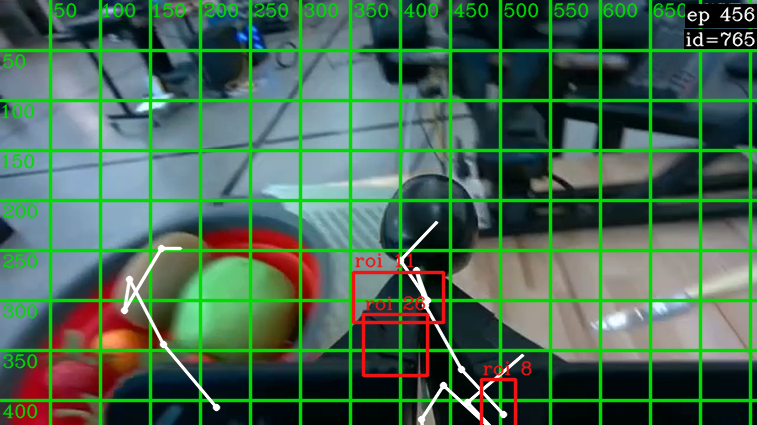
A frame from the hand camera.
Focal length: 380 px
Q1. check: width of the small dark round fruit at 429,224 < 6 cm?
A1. Yes.

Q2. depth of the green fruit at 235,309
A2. 22.9 cm.

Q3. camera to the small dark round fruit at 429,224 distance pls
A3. 9.3 cm.

